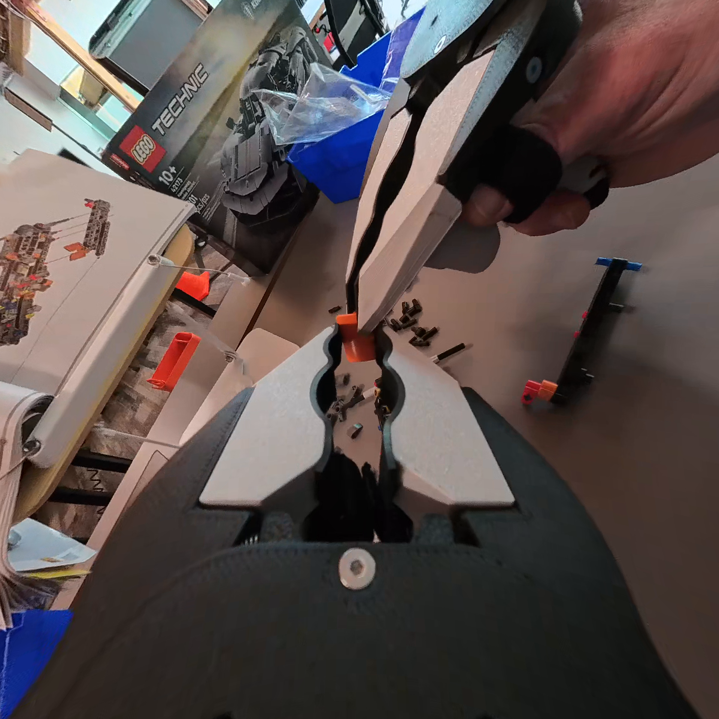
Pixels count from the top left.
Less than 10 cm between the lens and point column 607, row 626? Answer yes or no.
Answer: Yes.
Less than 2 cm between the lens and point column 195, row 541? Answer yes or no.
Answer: No.
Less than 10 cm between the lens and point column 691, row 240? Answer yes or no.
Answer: No.
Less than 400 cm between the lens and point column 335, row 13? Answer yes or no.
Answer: Yes.
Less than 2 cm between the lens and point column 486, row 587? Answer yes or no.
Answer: No.
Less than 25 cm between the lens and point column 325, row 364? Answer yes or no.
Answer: Yes.
